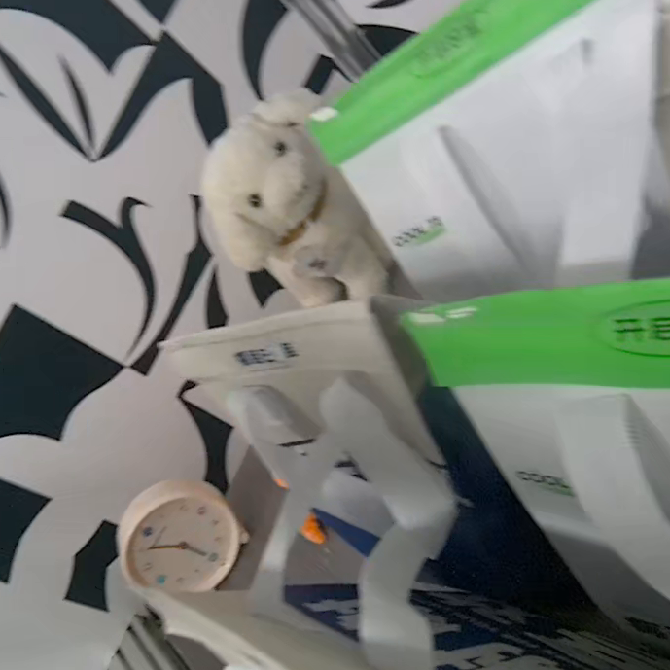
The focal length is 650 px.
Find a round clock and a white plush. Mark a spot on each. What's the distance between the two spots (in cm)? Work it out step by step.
Round clock: at (180, 528), depth ~ 68.3 cm
White plush: at (291, 221), depth ~ 64.3 cm
Offset across the image ~ 31.2 cm
Depth offset = 68.3 - 64.3 = 4.0 cm
Distance = sqrt(offset across the image**2 + depth offset**2) = sqrt(31.2**2 + 4.0**2) = 31.5 cm
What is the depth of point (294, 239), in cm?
66.8
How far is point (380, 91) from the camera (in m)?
0.368
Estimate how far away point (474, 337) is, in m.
0.218
